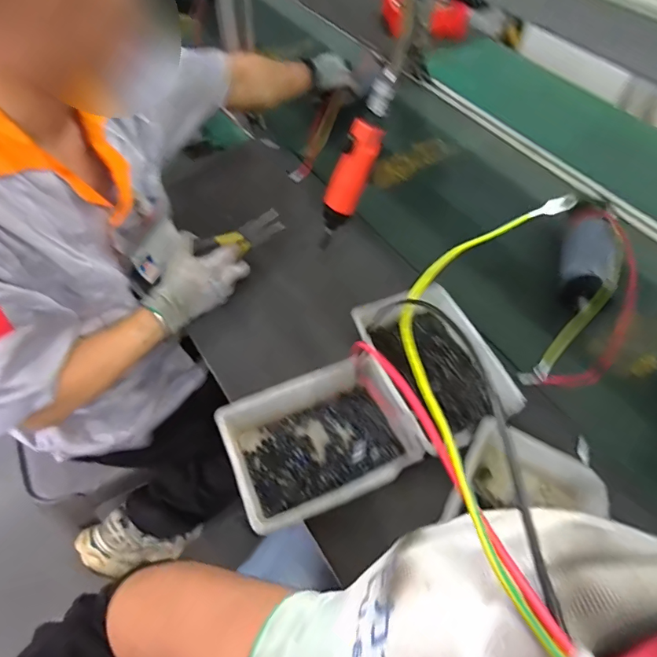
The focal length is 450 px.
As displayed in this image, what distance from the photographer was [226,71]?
2.412ft

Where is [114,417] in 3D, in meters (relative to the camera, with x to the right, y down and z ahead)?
(-0.308, 0.128, 0.654)

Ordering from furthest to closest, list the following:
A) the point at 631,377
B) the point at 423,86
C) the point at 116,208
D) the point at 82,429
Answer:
the point at 423,86 → the point at 631,377 → the point at 82,429 → the point at 116,208

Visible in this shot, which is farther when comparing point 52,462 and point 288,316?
point 52,462

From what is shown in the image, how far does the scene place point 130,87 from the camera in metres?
0.526

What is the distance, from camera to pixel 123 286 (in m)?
0.597

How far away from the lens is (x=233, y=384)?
0.666 m

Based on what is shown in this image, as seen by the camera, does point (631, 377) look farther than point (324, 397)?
Yes

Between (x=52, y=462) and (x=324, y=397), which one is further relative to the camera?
(x=52, y=462)

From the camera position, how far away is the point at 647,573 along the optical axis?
111 mm

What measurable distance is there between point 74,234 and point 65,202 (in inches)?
1.47

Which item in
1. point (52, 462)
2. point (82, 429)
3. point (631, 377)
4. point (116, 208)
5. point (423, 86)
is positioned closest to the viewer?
point (116, 208)

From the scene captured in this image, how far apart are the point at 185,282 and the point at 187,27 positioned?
85.0cm

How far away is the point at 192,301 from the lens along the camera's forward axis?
0.639 metres

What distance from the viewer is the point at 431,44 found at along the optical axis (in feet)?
3.586

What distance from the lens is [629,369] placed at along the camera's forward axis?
0.692m

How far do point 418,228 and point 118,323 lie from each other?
455mm

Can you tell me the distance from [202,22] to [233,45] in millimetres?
571

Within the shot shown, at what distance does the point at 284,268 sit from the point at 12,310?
0.368m

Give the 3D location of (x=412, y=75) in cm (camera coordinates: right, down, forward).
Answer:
(20.4, -61.7, 110.5)

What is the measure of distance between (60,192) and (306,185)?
46.3 cm

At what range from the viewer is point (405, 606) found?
13.5 cm

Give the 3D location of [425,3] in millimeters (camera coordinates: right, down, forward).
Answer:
(224, -751, 1049)
